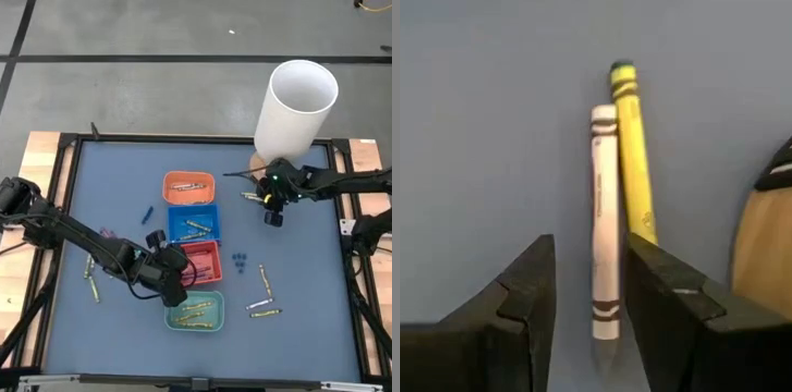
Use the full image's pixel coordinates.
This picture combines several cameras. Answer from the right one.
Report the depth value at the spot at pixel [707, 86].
14 centimeters

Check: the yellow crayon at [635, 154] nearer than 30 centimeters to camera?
yep

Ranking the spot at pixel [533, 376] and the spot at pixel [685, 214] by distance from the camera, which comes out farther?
the spot at pixel [685, 214]

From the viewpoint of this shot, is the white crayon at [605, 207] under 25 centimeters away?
yep

